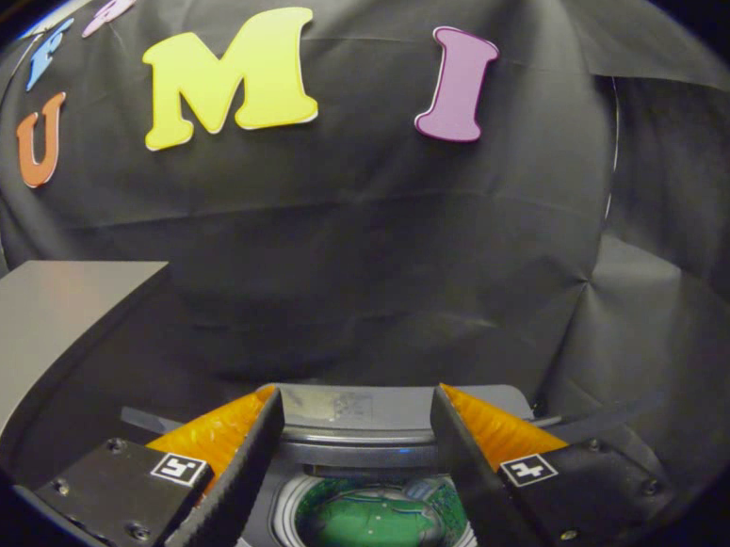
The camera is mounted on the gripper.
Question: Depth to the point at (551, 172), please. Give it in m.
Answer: About 0.48 m from the camera.

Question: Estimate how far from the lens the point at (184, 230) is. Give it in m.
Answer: Its depth is about 0.56 m.

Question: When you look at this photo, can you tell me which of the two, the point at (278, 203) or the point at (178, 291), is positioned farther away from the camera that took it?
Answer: The point at (178, 291) is further.

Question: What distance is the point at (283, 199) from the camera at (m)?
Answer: About 0.54 m from the camera.

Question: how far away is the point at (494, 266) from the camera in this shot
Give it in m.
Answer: 0.61 m or so.

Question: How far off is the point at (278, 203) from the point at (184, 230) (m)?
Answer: roughly 0.23 m

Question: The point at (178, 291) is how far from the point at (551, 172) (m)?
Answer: Approximately 0.89 m.

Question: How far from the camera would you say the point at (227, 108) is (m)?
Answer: Depth: 0.43 m.

